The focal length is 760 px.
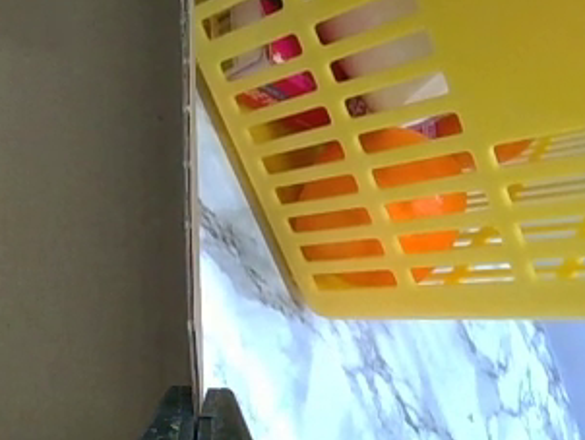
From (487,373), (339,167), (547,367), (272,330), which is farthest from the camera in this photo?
(547,367)

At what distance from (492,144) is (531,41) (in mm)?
37

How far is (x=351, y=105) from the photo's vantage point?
299mm

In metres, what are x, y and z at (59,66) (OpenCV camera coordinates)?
(-0.058, -0.038, 0.190)

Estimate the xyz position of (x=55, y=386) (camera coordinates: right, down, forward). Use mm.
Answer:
(-55, 39, 171)

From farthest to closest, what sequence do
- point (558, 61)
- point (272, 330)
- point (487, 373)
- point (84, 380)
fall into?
1. point (487, 373)
2. point (272, 330)
3. point (558, 61)
4. point (84, 380)

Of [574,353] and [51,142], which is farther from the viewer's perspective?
[574,353]

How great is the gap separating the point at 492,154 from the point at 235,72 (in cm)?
10.8

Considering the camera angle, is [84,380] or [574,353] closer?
[84,380]

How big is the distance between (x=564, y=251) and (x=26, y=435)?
19.2 centimetres

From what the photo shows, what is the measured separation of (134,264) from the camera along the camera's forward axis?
6.84 inches

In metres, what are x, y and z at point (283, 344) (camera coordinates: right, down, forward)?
(-0.004, 0.058, 0.351)

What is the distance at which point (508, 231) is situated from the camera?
0.28 meters

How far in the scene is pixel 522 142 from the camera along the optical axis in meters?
0.27

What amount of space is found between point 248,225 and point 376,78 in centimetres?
9.9

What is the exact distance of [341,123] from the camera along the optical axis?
0.960ft

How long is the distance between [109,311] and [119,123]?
0.148 feet

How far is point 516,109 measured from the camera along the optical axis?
10.10 inches

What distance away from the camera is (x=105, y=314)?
0.565 ft

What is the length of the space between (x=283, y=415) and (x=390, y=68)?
0.16 metres

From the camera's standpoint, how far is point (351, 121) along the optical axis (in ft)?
0.95

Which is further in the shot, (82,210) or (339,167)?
(339,167)

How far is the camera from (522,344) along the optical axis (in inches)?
23.51
